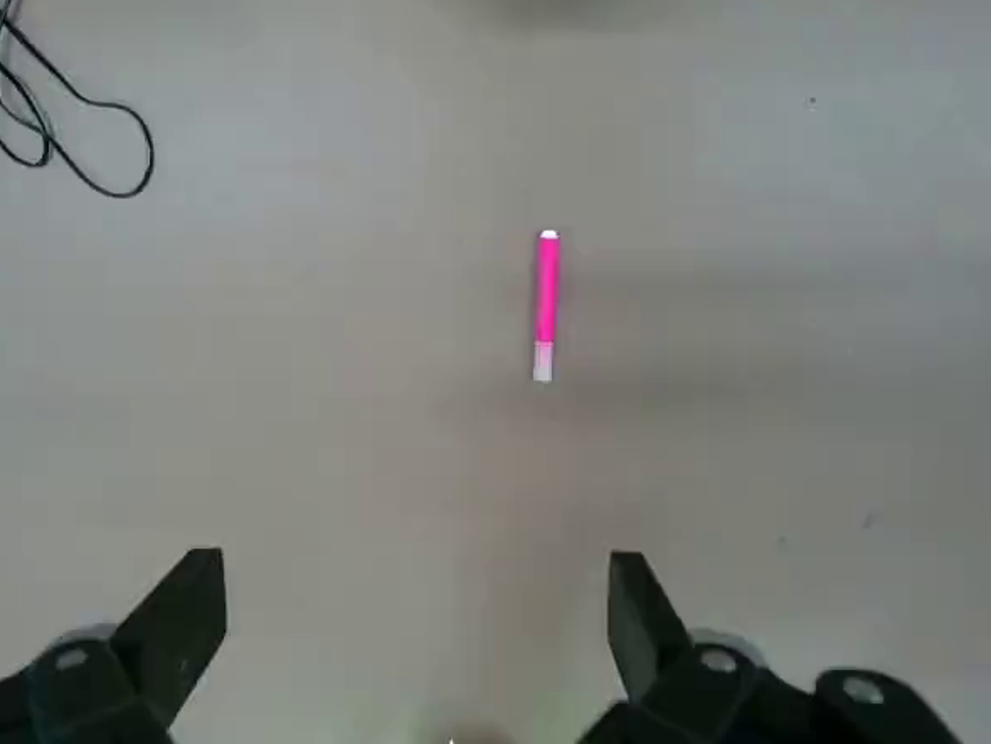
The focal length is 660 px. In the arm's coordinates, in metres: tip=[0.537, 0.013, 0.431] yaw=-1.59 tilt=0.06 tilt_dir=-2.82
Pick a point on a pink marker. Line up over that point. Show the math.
Pink marker: pixel (547, 239)
Where the gripper would land: (445, 317)
Error right in the image ~ 0.088 m
Error up in the image ~ 0.069 m
Image right, in the arm's axes = (cos(yaw), sin(yaw)) = (cos(-1.59), sin(-1.59)) = (-0.019, -1.000)
Image up, in the arm's axes = (-sin(yaw), cos(yaw)) = (1.000, -0.019)
Move = error right * image right + error up * image up = 0.088 * (-0.019, -1.000) + 0.069 * (1.000, -0.019) = (0.067, -0.089) m
Goal = tip + move = (0.537, 0.013) + (0.067, -0.089) = (0.604, -0.076) m
Length of the move = sqrt(0.067**2 + (-0.089)**2) = 0.111 m
Lined up already (within 0.02 m)? 0.111 >= 0.02, so no
